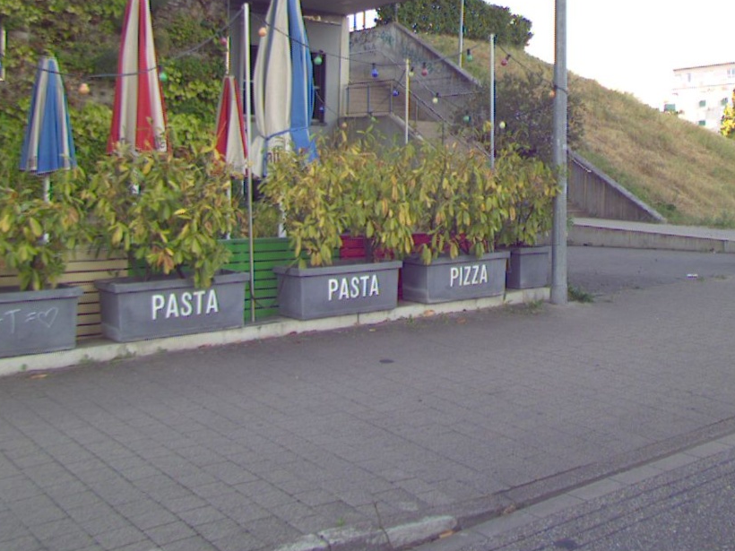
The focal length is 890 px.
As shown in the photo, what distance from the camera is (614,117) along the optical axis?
1038 inches

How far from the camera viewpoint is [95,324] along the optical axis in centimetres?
705

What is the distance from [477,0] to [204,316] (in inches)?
953

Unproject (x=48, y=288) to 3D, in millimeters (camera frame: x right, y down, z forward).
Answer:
(-2106, 60, 6297)

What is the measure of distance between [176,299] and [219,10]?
16.2 m

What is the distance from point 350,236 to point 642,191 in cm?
1394

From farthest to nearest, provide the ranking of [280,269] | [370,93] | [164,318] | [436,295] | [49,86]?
[370,93] > [49,86] > [436,295] > [280,269] > [164,318]

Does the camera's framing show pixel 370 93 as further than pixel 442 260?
Yes

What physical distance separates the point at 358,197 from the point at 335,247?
48cm

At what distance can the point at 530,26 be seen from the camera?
30.7 meters

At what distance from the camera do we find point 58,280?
22.2 feet

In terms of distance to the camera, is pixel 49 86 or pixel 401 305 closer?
pixel 401 305

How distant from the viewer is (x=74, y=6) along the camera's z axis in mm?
19434

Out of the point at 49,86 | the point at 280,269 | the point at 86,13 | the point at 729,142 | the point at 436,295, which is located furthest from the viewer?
the point at 729,142

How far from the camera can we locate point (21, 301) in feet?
20.4

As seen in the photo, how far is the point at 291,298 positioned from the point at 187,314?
1.03 meters

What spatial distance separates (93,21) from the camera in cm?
1994

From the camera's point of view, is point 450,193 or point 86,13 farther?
point 86,13

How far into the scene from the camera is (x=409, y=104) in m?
26.4

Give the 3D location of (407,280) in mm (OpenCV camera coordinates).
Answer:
(391, 44, 8466)

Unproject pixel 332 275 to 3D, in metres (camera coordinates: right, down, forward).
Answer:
(-0.28, -0.01, 7.55)

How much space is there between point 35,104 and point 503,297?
10699mm

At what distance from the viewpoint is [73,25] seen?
63.6 feet
